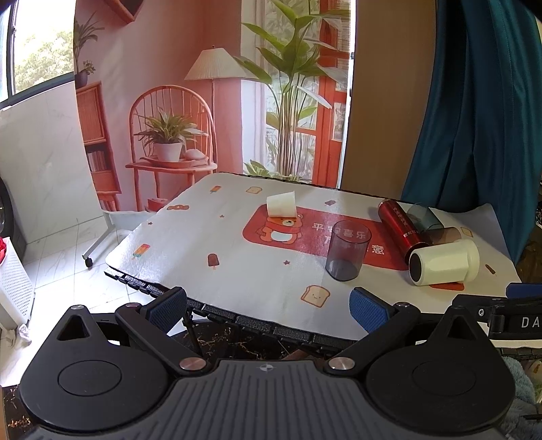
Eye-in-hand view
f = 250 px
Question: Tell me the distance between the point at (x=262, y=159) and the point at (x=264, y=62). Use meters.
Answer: Close to 0.383 m.

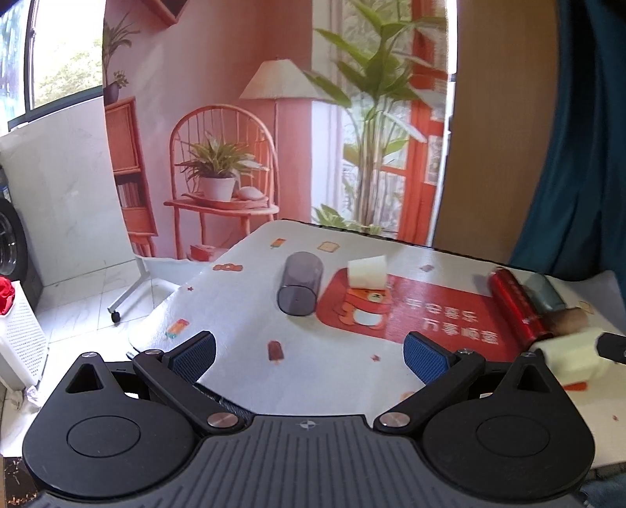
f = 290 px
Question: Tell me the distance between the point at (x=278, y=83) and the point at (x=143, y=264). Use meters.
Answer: Close to 1.045 m.

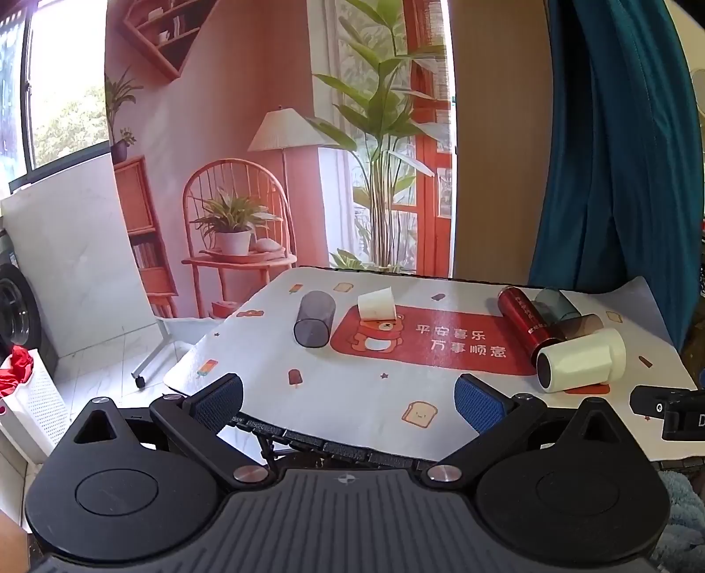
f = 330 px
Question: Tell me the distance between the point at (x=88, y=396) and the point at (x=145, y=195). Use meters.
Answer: Close to 0.964 m.

